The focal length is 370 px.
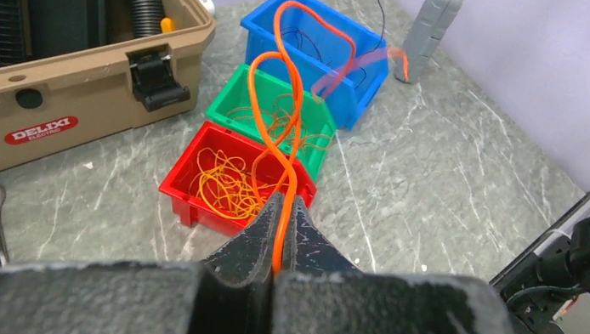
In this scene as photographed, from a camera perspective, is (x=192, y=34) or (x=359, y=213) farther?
(x=359, y=213)

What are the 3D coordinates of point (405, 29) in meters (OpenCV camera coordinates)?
(0.264, -0.331, 0.864)

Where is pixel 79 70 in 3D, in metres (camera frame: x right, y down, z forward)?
(-0.224, -0.100, 0.382)

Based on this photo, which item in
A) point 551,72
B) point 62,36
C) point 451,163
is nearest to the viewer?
point 62,36

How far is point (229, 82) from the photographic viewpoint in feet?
1.78

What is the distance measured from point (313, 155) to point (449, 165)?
27.9 cm

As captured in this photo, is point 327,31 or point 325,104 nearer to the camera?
point 325,104

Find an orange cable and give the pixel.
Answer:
(272, 115)

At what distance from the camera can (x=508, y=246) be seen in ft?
1.97

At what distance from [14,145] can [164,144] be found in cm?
18.0

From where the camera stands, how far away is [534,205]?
663 mm

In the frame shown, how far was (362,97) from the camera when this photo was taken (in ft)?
2.28

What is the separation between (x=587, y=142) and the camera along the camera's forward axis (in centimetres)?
70.9

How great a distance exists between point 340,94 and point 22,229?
46.3 centimetres

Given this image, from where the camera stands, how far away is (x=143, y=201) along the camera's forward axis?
503 mm

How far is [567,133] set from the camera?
0.74 m

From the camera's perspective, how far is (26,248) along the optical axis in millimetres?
441

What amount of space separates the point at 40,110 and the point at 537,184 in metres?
0.81
